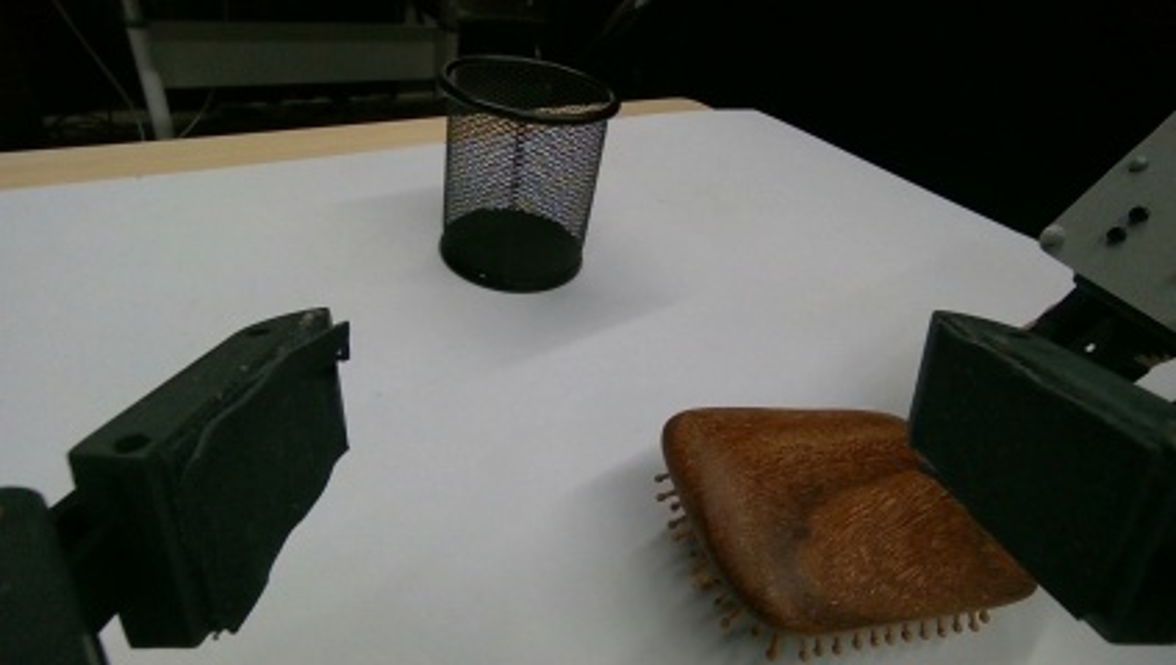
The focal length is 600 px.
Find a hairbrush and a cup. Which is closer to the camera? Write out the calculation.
Hairbrush: at (847, 561), depth ≈ 18.4 cm
Cup: at (533, 253), depth ≈ 31.6 cm
Compare the depths: 18.4 < 31.6
Closer to the camera: hairbrush
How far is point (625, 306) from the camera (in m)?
0.335
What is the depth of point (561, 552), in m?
0.211
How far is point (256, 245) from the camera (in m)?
0.319
